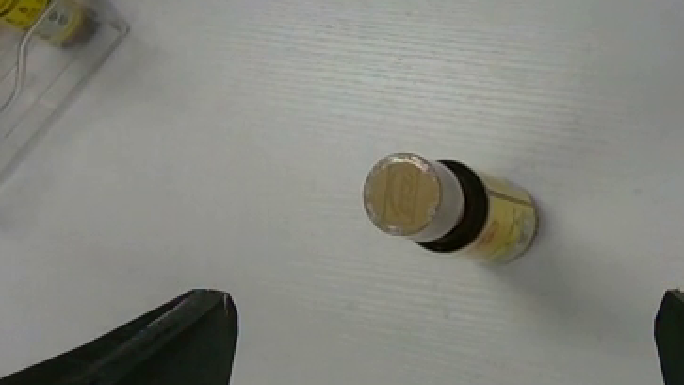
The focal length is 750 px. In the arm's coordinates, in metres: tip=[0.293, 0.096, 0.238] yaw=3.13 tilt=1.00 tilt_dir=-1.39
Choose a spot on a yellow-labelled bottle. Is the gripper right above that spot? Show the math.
Yellow-labelled bottle: pixel (451, 212)
Where the gripper would land: (578, 295)
Gap right in the picture ≈ -0.026 m
Gap up in the picture ≈ 0.029 m
Picture right, in the arm's axes = (cos(yaw), sin(yaw)) = (cos(3.13), sin(3.13)) = (-1.000, 0.012)
Picture up, in the arm's axes = (-sin(yaw), cos(yaw)) = (-0.012, -1.000)
Move = gap right · picture right + gap up · picture up = -0.026 · (-1.000, 0.012) + 0.029 · (-0.012, -1.000) = (0.026, -0.029) m
Goal = tip + move = (0.293, 0.096) + (0.026, -0.029) = (0.319, 0.067) m
Distance to move = √(0.026² + (-0.029)²) = 0.039 m
Lined up (within 0.02 m)? 0.039 ≥ 0.02, so no
